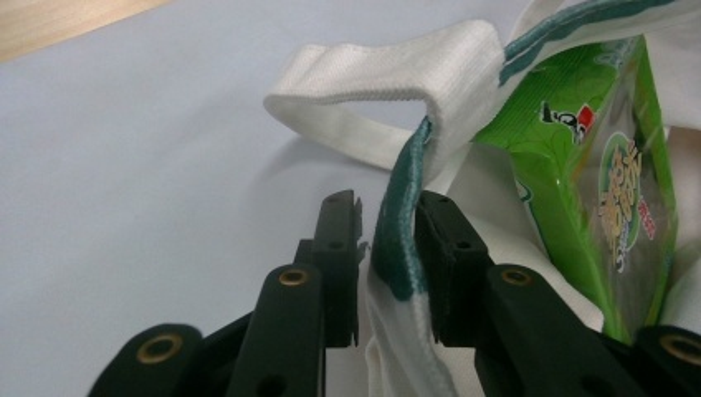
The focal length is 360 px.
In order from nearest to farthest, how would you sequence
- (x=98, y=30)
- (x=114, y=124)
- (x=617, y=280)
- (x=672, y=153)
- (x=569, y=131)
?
(x=569, y=131) → (x=617, y=280) → (x=114, y=124) → (x=98, y=30) → (x=672, y=153)

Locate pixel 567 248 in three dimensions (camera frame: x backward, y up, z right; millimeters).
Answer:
(-127, -18, 77)

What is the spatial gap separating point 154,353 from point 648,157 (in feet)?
0.692

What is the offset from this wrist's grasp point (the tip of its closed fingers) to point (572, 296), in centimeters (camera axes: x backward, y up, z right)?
(-0.2, -2.4, 6.2)

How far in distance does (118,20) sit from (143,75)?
0.045 m

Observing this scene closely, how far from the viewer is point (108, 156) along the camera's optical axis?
0.168 meters

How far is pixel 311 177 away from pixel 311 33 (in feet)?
0.347

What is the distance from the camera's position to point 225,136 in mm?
185

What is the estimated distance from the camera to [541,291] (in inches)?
2.60

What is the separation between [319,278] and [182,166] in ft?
0.430

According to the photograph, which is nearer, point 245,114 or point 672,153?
point 245,114

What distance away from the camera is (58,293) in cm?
14.0

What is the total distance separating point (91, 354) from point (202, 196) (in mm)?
75

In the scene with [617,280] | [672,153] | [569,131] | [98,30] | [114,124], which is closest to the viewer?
[569,131]

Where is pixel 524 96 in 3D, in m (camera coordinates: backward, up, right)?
(-0.122, 0.035, 0.059)

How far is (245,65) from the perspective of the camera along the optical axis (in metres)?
0.208

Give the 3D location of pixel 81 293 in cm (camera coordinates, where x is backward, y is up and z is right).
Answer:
(-14.1, -3.8, -10.7)

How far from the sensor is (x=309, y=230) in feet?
0.567

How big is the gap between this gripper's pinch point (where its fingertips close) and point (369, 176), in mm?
82

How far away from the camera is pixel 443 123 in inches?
2.90

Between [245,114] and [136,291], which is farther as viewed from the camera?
[245,114]

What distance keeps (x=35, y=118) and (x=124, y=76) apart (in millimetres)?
44

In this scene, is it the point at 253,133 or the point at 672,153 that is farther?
the point at 672,153

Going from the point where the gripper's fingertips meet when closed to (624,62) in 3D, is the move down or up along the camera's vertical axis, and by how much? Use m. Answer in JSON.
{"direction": "up", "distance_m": 0.058}

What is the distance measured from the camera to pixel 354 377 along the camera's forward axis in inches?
5.65

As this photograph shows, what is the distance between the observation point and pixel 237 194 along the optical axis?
6.82 inches

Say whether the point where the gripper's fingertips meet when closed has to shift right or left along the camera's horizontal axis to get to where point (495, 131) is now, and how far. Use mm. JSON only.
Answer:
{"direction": "right", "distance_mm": 37}
